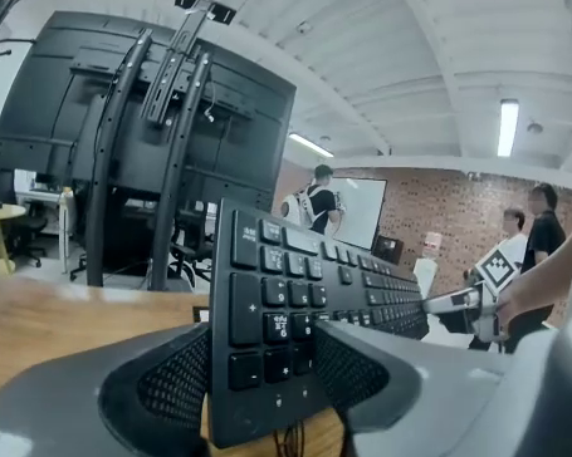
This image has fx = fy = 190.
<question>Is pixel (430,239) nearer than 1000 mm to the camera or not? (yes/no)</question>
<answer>No</answer>
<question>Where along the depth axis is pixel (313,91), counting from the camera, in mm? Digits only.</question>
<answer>2392</answer>
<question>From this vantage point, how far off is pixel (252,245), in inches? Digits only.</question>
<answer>4.1</answer>
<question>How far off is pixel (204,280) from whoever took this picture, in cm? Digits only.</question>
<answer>202.7</answer>
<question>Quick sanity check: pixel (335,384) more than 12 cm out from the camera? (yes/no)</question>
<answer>No</answer>
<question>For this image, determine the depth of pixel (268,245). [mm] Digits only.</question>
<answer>109</answer>
